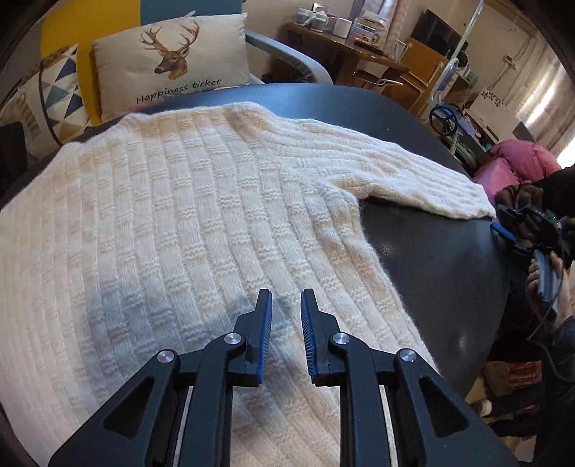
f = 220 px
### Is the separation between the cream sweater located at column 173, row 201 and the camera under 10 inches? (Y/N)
Y

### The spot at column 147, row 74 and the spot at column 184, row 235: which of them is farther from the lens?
the spot at column 147, row 74

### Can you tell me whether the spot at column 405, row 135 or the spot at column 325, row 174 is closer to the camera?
the spot at column 325, row 174

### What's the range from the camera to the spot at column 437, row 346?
6.3 inches

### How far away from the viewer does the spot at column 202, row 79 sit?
20.4 inches

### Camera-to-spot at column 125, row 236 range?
5.6 inches

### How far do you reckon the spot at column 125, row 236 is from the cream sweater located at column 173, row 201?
2.0 inches

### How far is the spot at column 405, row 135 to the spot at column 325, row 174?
10.5 inches

